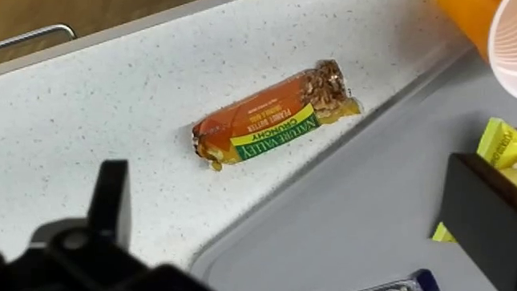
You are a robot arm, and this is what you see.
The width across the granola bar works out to 1.8 inches.
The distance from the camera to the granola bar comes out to 17.3 inches.
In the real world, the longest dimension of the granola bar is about 4.8 inches.
